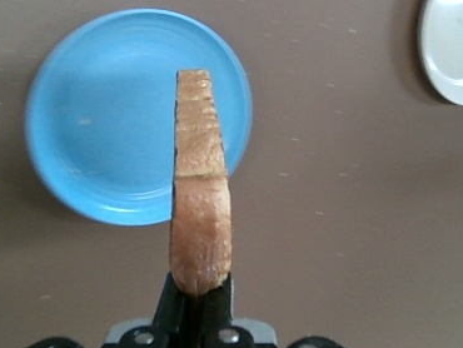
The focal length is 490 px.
> After a quarter turn to the left, which edge would the blue plate located at [100, 104] be closer to, the top or bottom?
[A] top
[B] bottom
[B] bottom
> Would the NumPy slice img[:, :img.shape[1] // 2] include the part of the blue plate located at [100, 104]?
[A] yes
[B] no
[A] yes
